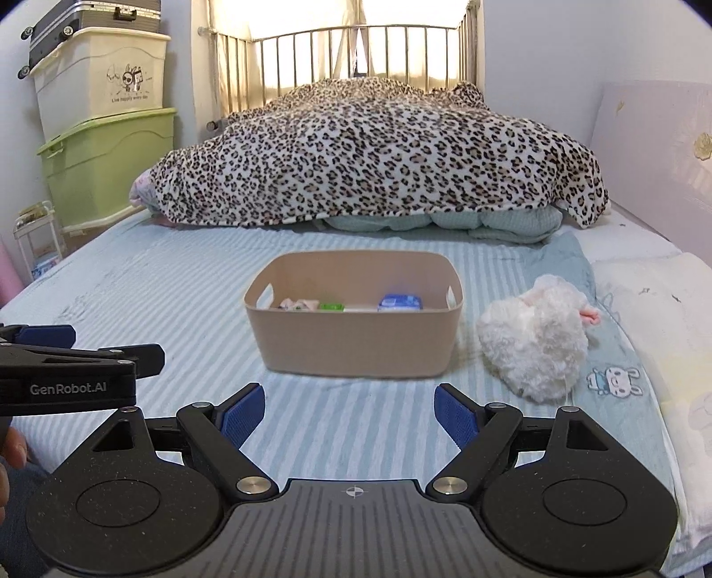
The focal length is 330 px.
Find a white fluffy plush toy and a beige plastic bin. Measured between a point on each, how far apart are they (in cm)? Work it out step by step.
White fluffy plush toy: pixel (532, 336), depth ≈ 38.8 cm
Beige plastic bin: pixel (337, 344), depth ≈ 42.4 cm
Gap in the image plane ≈ 25.4 cm
Depth gap = 42.4 − 38.8 = 3.6 cm
Distance = √(gap in the image plane² + depth gap²) = √(25.4² + 3.6²) = 25.7 cm
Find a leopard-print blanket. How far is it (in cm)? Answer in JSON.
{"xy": [382, 147], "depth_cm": 78.7}
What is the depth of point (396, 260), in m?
0.567
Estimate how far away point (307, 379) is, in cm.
46.2
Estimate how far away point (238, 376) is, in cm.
46.5
